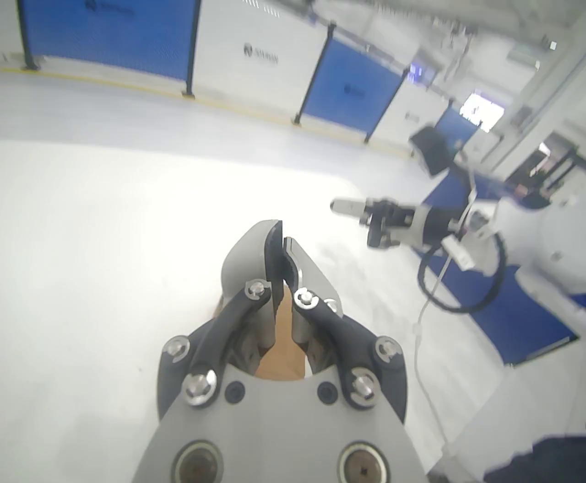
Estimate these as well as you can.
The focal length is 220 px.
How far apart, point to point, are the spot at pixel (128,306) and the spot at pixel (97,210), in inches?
6.5 in.
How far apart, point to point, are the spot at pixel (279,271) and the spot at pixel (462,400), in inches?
14.7 in.
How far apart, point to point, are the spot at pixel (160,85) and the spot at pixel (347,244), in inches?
114.0 in.
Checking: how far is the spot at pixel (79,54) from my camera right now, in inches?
72.9 in.
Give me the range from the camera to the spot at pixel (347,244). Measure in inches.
17.9 in.
